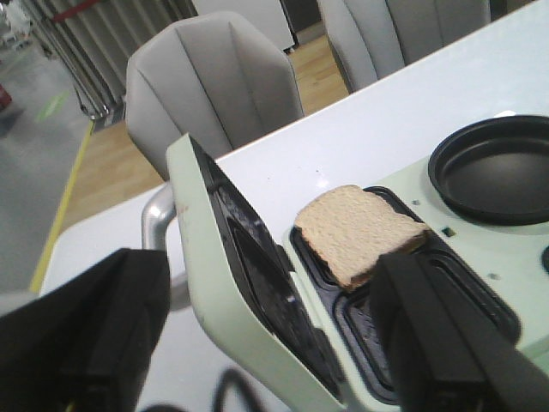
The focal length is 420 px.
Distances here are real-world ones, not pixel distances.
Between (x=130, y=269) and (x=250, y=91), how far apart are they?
3.823 feet

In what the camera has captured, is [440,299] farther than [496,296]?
No

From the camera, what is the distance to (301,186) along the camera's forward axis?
0.685 m

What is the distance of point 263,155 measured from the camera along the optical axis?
80.2 cm

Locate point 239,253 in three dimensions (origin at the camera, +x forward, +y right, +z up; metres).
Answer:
(0.283, -0.024, -0.045)

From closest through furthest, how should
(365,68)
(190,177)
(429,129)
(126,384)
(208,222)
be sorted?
(126,384) < (208,222) < (190,177) < (429,129) < (365,68)

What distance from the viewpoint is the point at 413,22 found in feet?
4.148

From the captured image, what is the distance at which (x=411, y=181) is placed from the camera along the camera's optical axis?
513 millimetres

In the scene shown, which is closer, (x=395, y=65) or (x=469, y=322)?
(x=469, y=322)

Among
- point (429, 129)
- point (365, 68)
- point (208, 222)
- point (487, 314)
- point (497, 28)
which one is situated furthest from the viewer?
point (365, 68)

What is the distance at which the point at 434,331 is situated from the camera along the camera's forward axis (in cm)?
8.1

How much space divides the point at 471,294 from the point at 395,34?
108.7cm

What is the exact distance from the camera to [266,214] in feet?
2.177

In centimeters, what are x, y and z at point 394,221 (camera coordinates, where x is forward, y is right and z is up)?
(45.2, 12.8, -3.7)

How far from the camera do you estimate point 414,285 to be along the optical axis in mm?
96

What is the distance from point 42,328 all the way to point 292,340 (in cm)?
22.0

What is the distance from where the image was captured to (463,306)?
0.088 metres

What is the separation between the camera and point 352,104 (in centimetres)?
83.0

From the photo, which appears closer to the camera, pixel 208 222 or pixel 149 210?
pixel 208 222

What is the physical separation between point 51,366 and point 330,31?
3.896ft

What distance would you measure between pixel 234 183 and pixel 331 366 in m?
0.464

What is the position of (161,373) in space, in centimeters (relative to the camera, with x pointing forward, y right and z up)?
(50.2, -13.4, -22.1)
